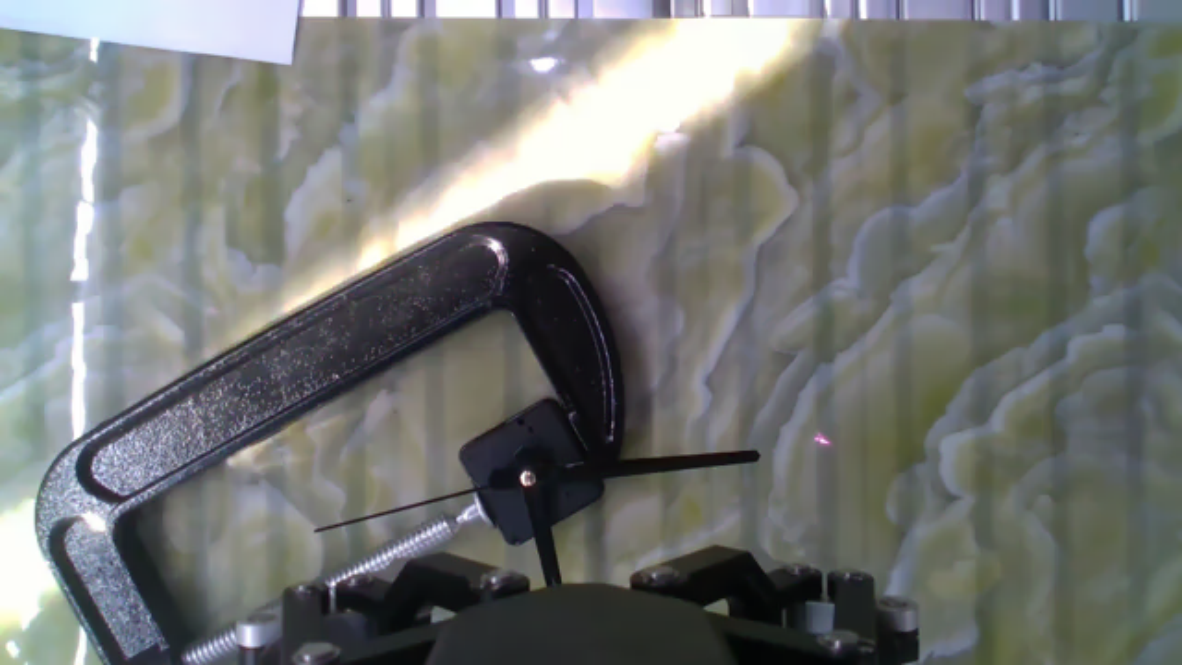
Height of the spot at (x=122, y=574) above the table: 0.022 meters
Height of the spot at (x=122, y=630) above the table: 0.023 meters
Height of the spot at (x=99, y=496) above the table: 0.019 meters
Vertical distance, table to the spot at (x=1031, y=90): 0.000 meters
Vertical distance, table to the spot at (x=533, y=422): 0.025 meters
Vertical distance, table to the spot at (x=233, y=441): 0.016 meters
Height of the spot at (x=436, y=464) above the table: 0.000 meters
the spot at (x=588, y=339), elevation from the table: 0.016 meters
